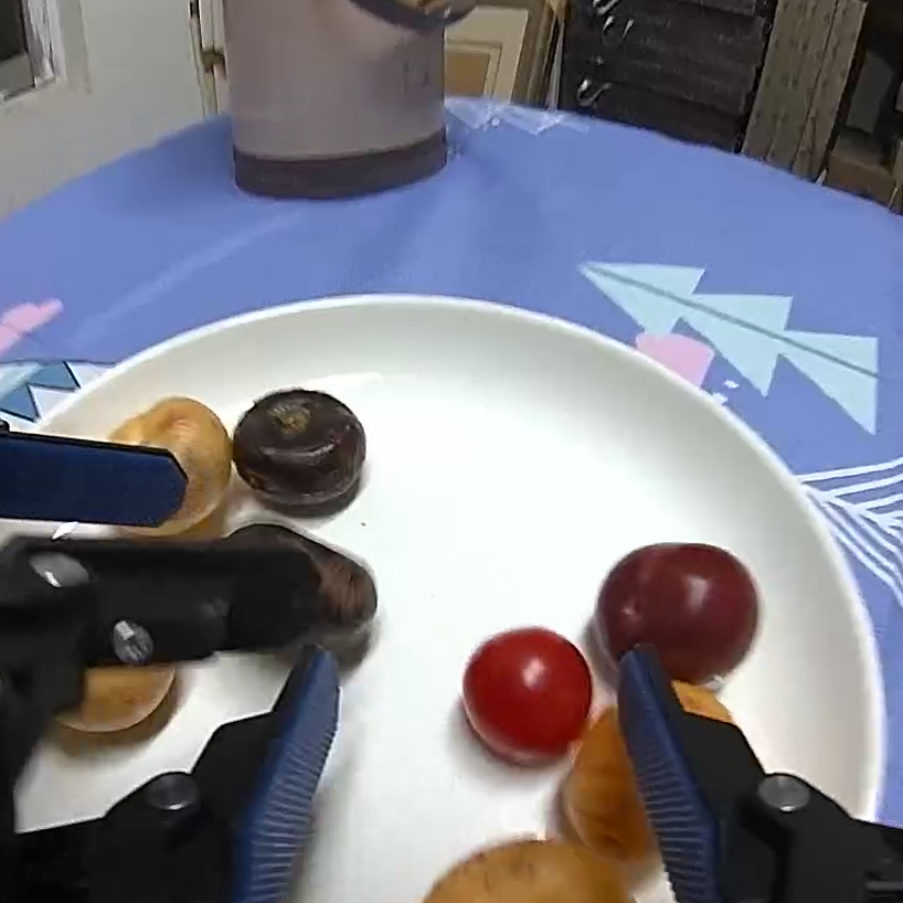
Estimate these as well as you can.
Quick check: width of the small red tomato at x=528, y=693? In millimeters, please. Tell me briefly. Measured across, the small red tomato at x=528, y=693 comes to 29mm.
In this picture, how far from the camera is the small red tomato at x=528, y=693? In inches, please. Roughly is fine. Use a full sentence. The small red tomato at x=528, y=693 appears at a camera distance of 5in.
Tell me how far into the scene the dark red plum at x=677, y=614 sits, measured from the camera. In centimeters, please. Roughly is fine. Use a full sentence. The dark red plum at x=677, y=614 is at a depth of 14cm.
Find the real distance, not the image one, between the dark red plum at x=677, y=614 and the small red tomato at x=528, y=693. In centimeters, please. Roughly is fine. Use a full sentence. The distance of the dark red plum at x=677, y=614 from the small red tomato at x=528, y=693 is about 4cm.
